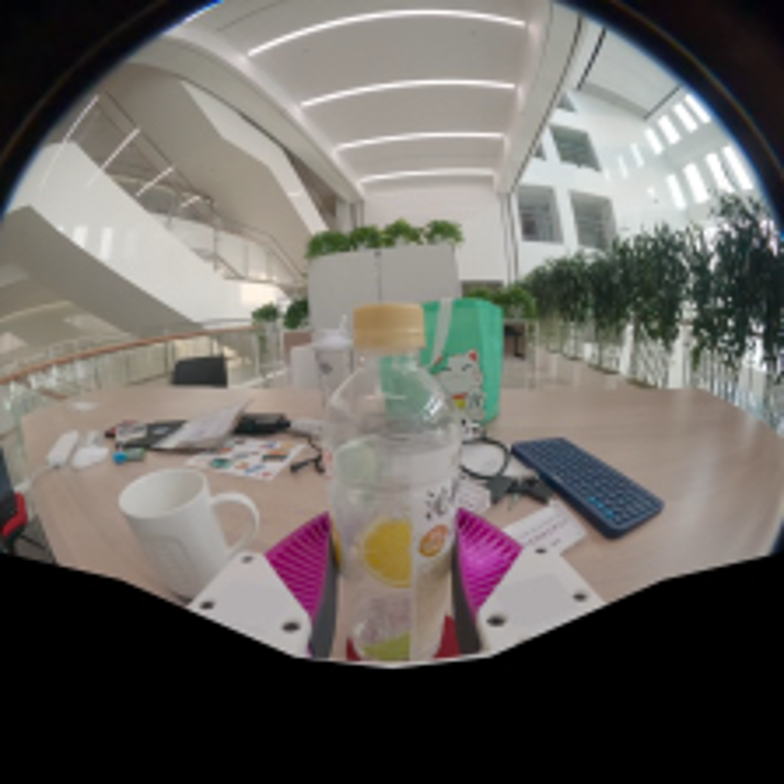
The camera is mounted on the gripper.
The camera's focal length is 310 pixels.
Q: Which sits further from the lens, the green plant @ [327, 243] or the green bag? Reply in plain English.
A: Out of the green bag and the green plant @ [327, 243], the one further from the camera is the green plant.
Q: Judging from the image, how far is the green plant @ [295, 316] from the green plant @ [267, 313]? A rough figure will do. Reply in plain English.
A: Going straight from the green plant @ [295, 316] to the green plant @ [267, 313] covers 0.37 meters.
